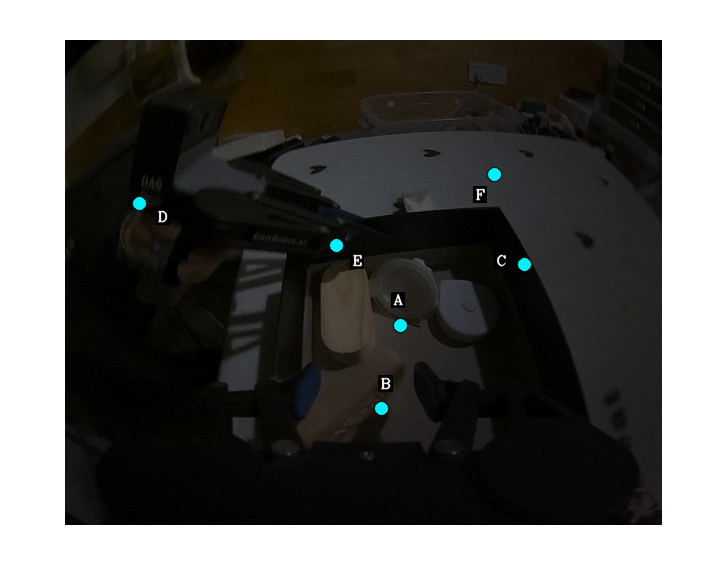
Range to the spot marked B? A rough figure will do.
192 mm.
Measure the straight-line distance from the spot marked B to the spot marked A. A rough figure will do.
70 mm
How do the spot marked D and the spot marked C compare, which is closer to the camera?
The nearer one is the spot marked D.
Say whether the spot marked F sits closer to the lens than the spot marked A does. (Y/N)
N
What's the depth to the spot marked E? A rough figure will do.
Looks like 228 mm.
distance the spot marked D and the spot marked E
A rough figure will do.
I'd say 158 mm.
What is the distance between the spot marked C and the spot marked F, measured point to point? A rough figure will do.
About 240 mm, straight-line.
